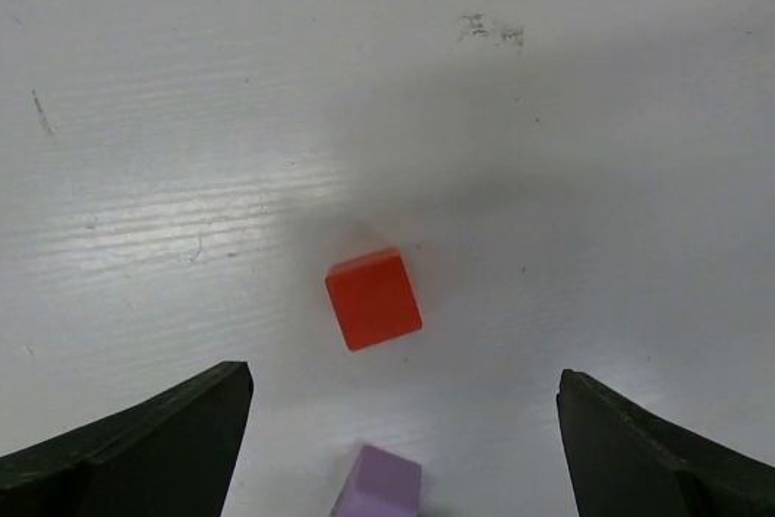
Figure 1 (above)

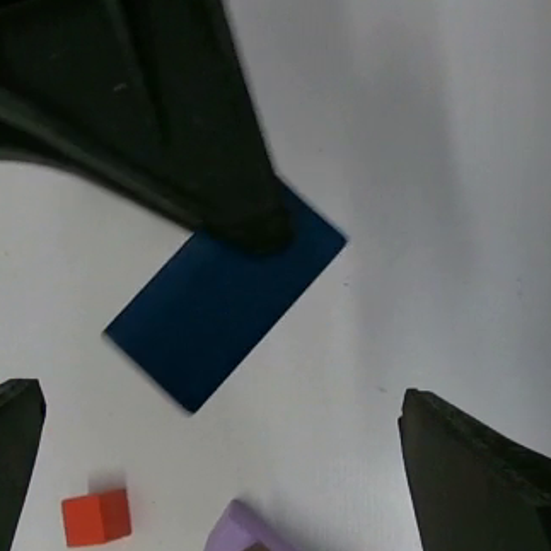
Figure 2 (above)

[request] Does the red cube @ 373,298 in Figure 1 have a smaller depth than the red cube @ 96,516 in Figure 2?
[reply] Yes.
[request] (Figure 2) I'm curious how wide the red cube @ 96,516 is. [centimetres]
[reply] About 3.9 centimeters.
